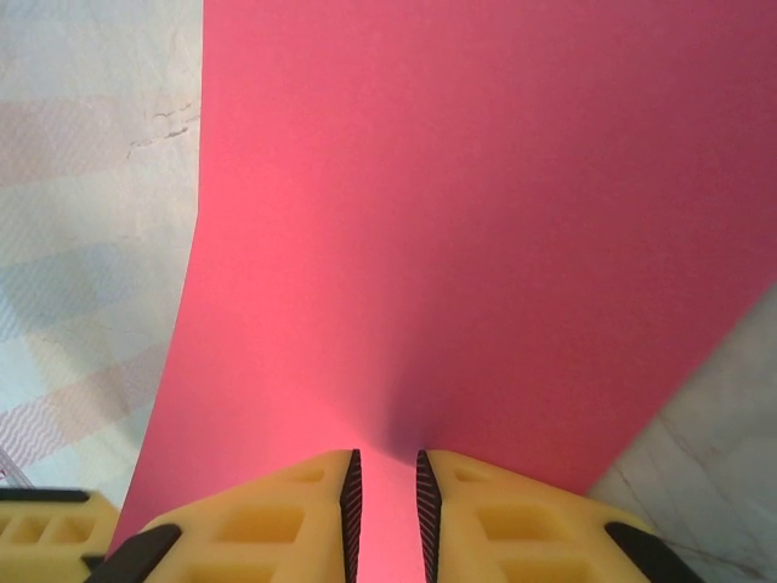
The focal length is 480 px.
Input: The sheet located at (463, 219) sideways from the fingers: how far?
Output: 0.010 metres to the right.
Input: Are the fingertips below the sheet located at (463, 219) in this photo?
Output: Yes.
